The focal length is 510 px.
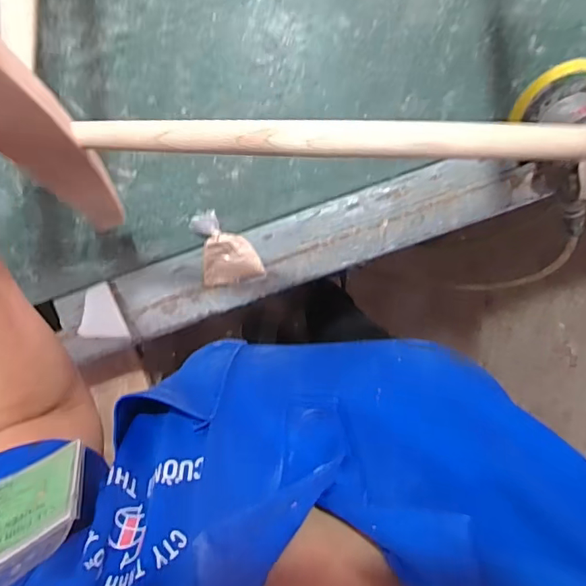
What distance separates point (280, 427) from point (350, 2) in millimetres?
516

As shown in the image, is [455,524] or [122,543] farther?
[122,543]

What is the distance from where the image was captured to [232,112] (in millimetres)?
590

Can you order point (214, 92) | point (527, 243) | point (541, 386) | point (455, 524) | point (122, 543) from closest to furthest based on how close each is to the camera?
1. point (455, 524)
2. point (122, 543)
3. point (214, 92)
4. point (527, 243)
5. point (541, 386)

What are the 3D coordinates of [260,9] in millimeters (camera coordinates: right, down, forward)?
(-37, -325, 579)

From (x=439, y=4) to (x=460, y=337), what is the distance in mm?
911

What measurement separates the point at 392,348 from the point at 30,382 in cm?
24.0

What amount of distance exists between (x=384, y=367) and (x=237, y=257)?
0.319 metres

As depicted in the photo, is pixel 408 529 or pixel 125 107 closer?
pixel 408 529

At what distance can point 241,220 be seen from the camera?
0.603 metres

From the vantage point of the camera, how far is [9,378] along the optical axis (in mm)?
325

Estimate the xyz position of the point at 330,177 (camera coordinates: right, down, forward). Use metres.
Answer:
(0.044, -0.138, 0.608)

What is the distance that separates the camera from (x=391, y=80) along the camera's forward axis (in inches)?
23.37

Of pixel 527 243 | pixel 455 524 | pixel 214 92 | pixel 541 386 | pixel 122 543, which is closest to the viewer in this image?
pixel 455 524

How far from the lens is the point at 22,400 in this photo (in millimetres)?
335

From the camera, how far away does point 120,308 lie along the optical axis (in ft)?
1.975

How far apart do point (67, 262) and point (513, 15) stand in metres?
0.596

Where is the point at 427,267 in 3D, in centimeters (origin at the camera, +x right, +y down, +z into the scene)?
(33.8, -6.4, 127.7)

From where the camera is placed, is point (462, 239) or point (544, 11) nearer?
point (544, 11)

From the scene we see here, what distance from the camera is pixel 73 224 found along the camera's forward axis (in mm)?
593

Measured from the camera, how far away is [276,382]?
298 mm

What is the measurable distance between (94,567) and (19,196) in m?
0.498

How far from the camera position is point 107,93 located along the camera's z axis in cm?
58.6
